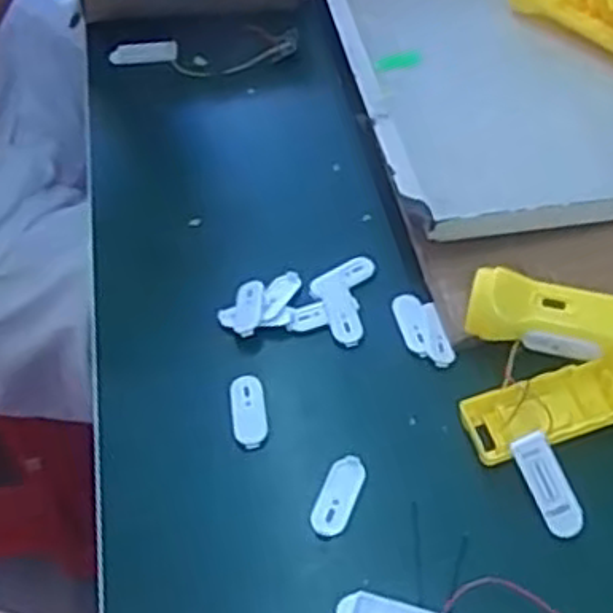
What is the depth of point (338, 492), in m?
0.517
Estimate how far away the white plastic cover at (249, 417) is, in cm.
55.6
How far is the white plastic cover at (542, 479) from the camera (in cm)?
50.9
